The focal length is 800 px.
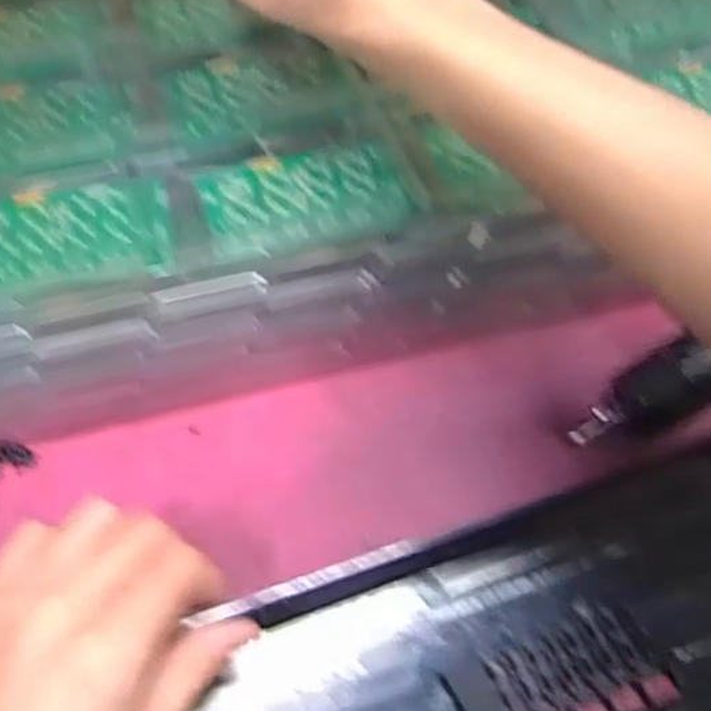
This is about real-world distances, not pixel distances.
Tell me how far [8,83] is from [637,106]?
11.19 inches

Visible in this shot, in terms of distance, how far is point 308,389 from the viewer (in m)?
0.400

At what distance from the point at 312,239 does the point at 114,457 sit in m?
0.143

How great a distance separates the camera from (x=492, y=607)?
37.8 cm

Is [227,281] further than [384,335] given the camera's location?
No

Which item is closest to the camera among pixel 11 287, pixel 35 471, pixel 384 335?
pixel 11 287

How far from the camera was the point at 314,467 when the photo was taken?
0.393m

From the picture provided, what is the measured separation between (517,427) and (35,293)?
0.241 metres

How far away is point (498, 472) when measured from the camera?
0.414m

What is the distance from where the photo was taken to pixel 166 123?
374mm

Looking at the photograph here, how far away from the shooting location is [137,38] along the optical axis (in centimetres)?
39.5

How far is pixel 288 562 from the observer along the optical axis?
0.375 meters

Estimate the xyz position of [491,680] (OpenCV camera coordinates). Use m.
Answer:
(0.050, 0.132, 0.366)

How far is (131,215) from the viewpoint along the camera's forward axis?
34.3 cm

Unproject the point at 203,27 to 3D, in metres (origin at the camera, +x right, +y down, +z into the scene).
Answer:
(-0.084, -0.181, 0.417)

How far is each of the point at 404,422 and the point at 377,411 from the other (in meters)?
0.014

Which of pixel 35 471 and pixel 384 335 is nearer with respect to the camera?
pixel 35 471

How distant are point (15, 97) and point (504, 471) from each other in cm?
30.3

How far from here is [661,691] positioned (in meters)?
0.380

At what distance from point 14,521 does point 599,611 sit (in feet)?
0.858

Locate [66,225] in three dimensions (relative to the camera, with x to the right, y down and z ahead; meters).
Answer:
(-0.130, -0.059, 0.336)

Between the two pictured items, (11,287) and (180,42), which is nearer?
(11,287)

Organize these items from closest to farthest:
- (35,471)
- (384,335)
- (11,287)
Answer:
(11,287), (35,471), (384,335)
